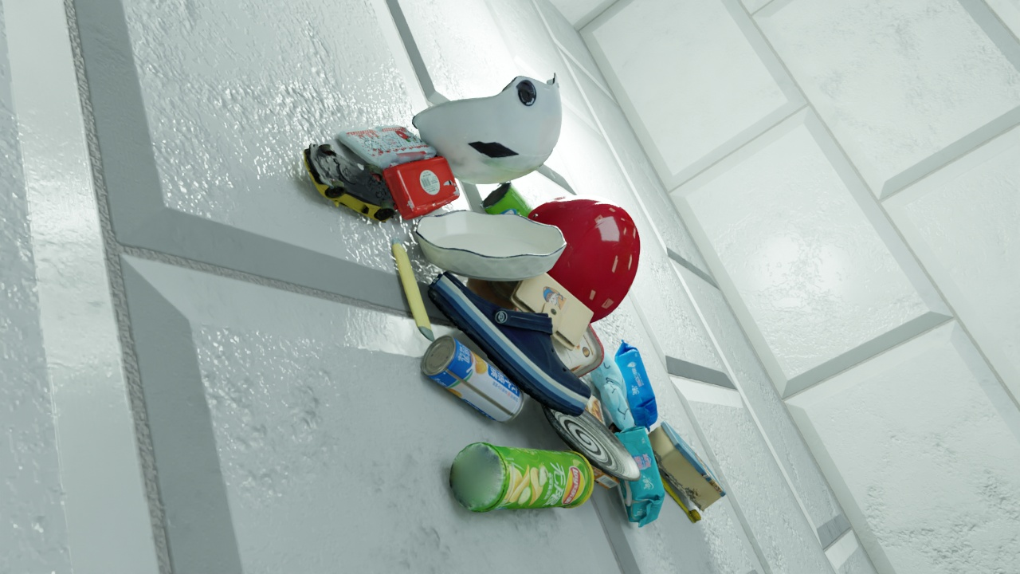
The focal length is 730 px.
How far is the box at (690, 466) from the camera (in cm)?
131.1
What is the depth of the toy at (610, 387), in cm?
126.0
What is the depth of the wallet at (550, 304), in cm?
100.6
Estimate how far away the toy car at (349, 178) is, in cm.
89.0
